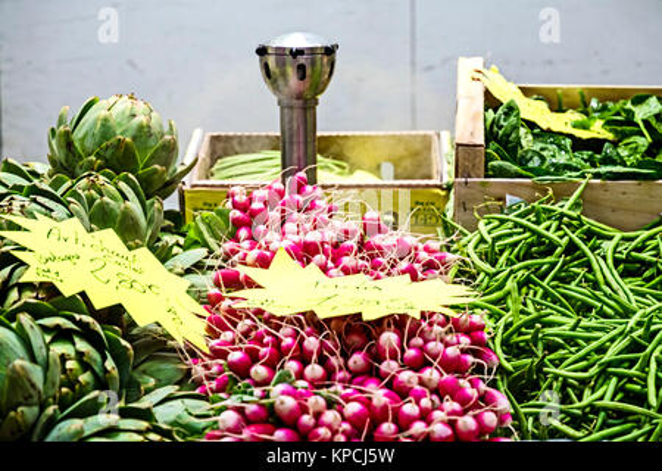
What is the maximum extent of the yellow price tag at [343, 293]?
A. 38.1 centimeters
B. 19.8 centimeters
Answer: B
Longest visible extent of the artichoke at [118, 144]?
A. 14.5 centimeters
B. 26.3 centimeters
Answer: A
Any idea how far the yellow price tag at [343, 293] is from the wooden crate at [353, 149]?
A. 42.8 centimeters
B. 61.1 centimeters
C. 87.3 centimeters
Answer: C
